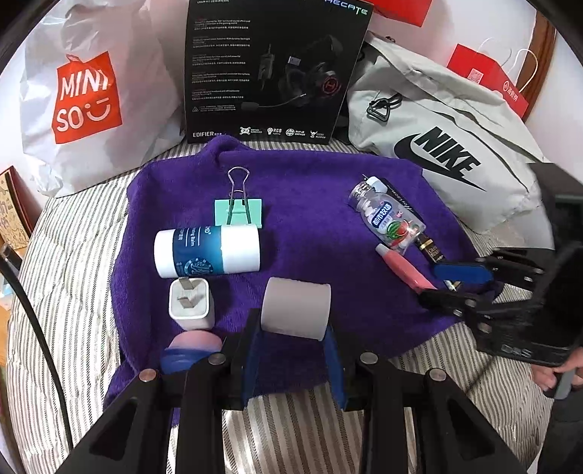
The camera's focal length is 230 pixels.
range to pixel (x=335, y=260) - 20.2 cm
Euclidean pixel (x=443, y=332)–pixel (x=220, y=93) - 36.5 cm
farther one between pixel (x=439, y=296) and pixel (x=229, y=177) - pixel (x=229, y=177)
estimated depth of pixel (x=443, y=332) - 17.8 cm
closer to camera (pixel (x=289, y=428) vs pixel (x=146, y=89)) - pixel (x=289, y=428)
